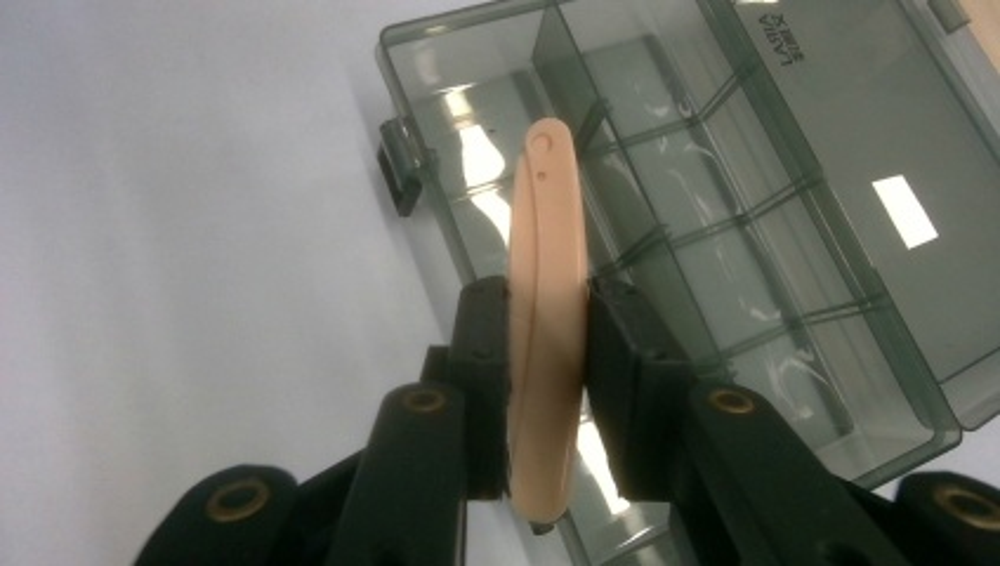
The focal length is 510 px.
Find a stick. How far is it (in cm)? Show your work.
Location: (548, 237)
Edges: (548, 119), (548, 522)
Size in pixels = 522 - 119 = 403 px
True size ~ 7.0 cm
Distance from the camera = focal length * true size / size in pixels = 510 * 7.0 / 403 = 8.9 cm
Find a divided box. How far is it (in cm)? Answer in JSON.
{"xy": [758, 199], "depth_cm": 21.1}
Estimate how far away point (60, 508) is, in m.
0.165
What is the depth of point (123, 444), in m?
0.172
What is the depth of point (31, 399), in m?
0.172
